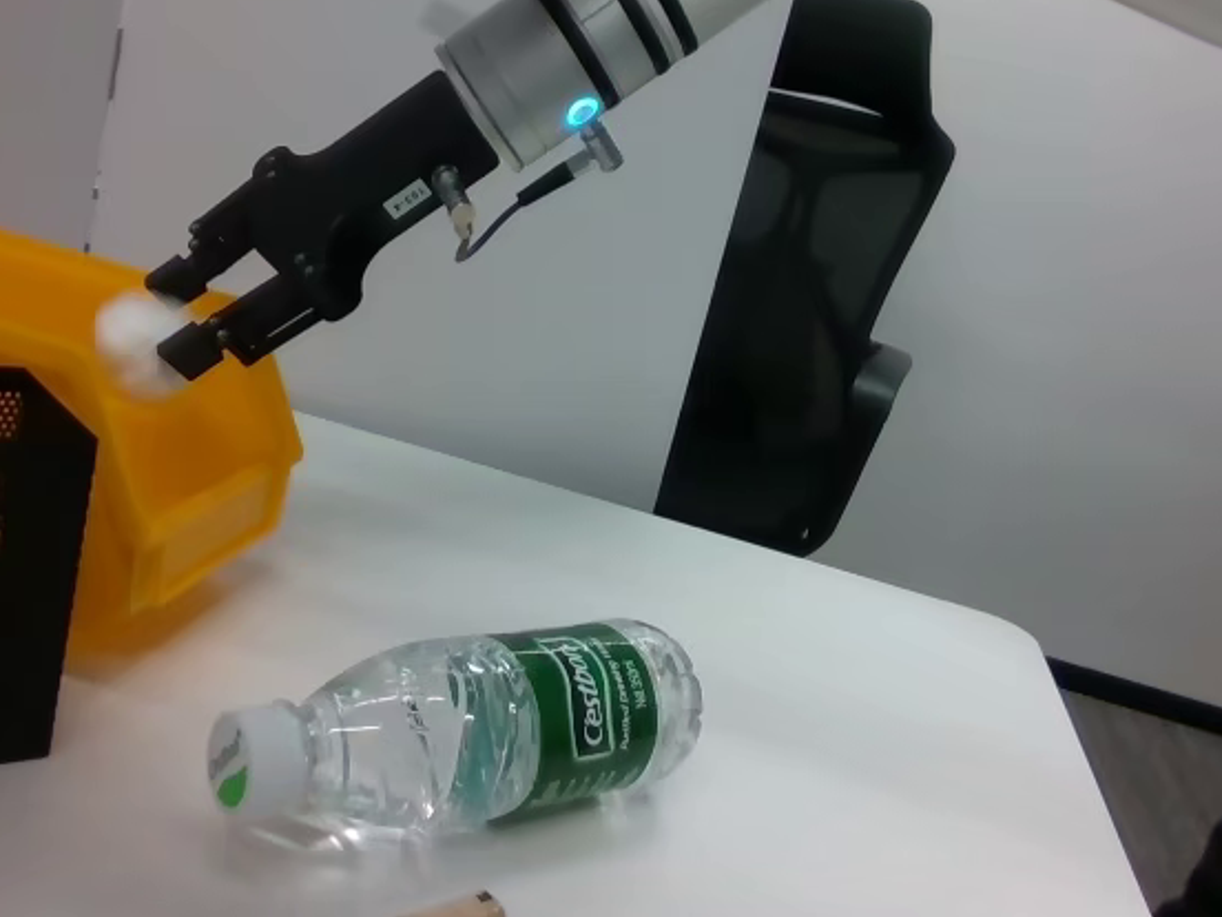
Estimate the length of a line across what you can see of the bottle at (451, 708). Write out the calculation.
True size ≈ 5.8 cm
Edges: (444, 641), (465, 826)
Size in the image = √((465 − 444)² + (826 − 641)²) = 186 px
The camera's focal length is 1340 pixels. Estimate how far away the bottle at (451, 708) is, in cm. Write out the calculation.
Distance = focal length × true size / size in the image = 1340 × 5.8 / 186 = 41.8 cm
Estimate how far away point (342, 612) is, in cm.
59.0
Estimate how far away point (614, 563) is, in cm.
72.5
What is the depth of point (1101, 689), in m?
2.704
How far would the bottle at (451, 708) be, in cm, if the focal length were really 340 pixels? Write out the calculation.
Distance = focal length × true size / size in the image = 340 × 5.8 / 186 = 10.6 cm
